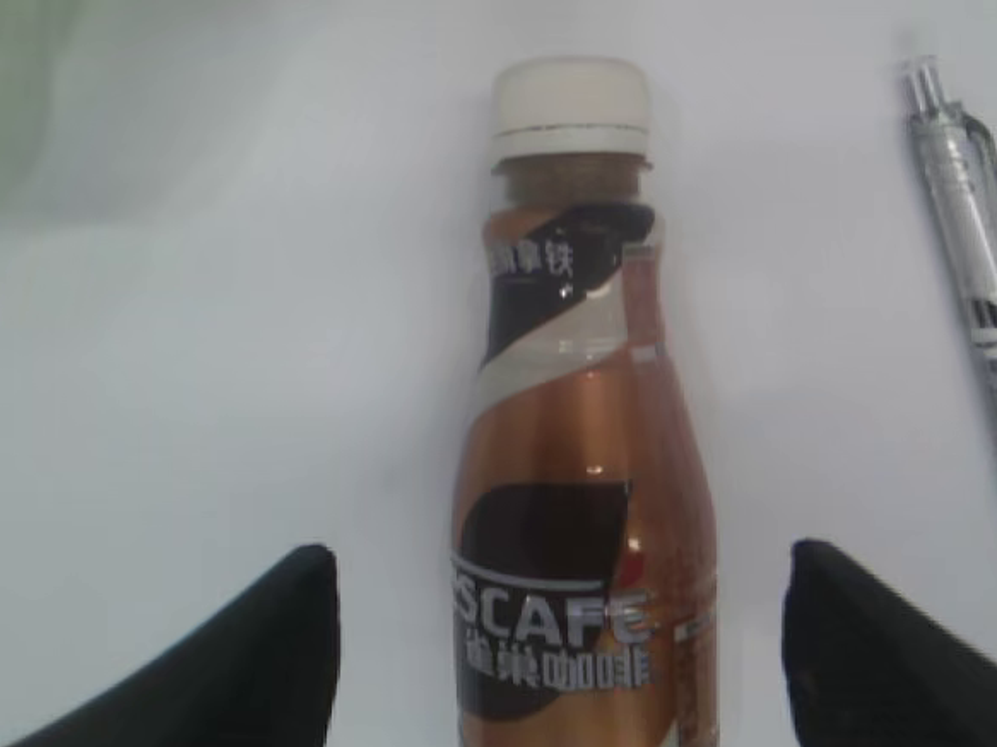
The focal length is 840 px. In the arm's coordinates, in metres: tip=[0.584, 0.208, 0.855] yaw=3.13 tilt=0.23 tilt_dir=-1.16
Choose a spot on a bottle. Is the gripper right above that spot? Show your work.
Bottle: at (585, 554)
Going straight down, the gripper lands at: (578, 517)
Error right in the image ≈ 0.002 m
Error up in the image ≈ -0.007 m
Image right, in the arm's axes = (cos(yaw), sin(yaw)) = (cos(3.13), sin(3.13)) = (-1.000, 0.012)
Image up, in the arm's axes = (-sin(yaw), cos(yaw)) = (-0.012, -1.000)
Move = error right × image right + error up × image up = 0.002 × (-1.000, 0.012) + (-0.007) × (-0.012, -1.000) = (-0.002, 0.007) m
Target = tip + move = (0.584, 0.208) + (-0.002, 0.007) = (0.582, 0.215) m
Distance to move = √((-0.002)² + 0.007²) = 0.007 m
Lined up (within 0.02 m)? 0.007 < 0.02, so yes
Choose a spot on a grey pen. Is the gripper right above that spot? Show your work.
Grey pen: at (953, 144)
Going straight down, the gripper lands at: (578, 517)
Error right in the image ≈ 0.078 m
Error up in the image ≈ 0.073 m
Image right, in the arm's axes = (cos(yaw), sin(yaw)) = (cos(3.13), sin(3.13)) = (-1.000, 0.012)
Image up, in the arm's axes = (-sin(yaw), cos(yaw)) = (-0.012, -1.000)
Move = error right × image right + error up × image up = 0.078 × (-1.000, 0.012) + 0.073 × (-0.012, -1.000) = (-0.079, -0.072) m
Target = tip + move = (0.584, 0.208) + (-0.079, -0.072) = (0.505, 0.136) m
Distance to move = √((-0.079)² + (-0.072)²) = 0.107 m
Lined up (within 0.02 m)? 0.107 ≥ 0.02, so no
